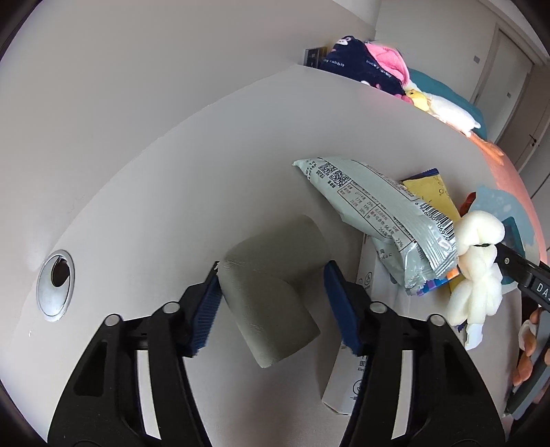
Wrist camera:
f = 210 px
Operator: Next, the distance between the white table at <172, 193> and the grey cardboard tube at <272, 296>. (in centimeters) Answer in JSON.
Robot: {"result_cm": 12.0}
Operator: Which is the more distant of pixel <290, 369> and pixel <165, 84>? Answer in JSON.
Robot: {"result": "pixel <165, 84>"}
Operator: Guess how far the white table at <172, 193> is from the lens. (in centimeters) Answer in JSON.
Robot: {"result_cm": 15.7}
Operator: What distance is the grey cardboard tube at <272, 296> from the camera at, in centimeters? Answer in JSON.
Robot: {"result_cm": 9.1}
